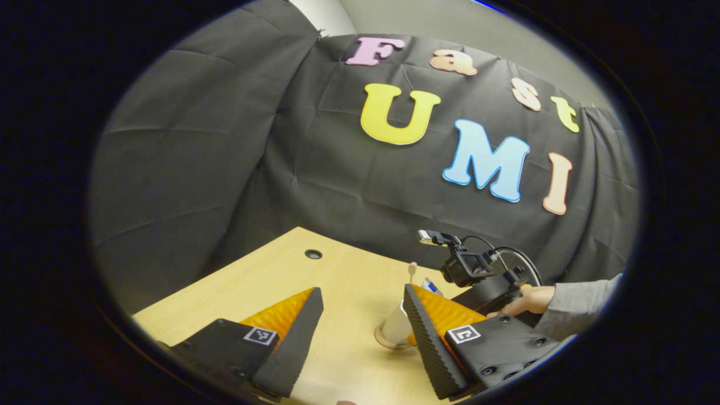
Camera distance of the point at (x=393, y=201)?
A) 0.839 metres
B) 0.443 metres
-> A
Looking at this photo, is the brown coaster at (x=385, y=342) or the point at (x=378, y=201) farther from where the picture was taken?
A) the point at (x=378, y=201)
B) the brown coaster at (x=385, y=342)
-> A
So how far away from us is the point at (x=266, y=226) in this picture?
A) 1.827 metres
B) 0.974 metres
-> B
